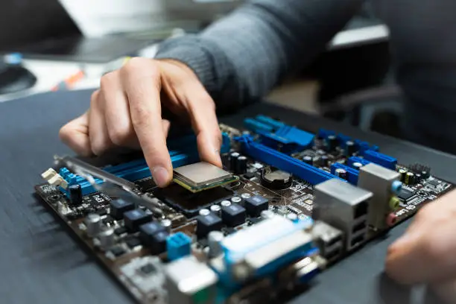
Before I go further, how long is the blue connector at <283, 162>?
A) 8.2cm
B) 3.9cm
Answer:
A)
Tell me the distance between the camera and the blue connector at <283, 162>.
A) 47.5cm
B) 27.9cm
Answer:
A)
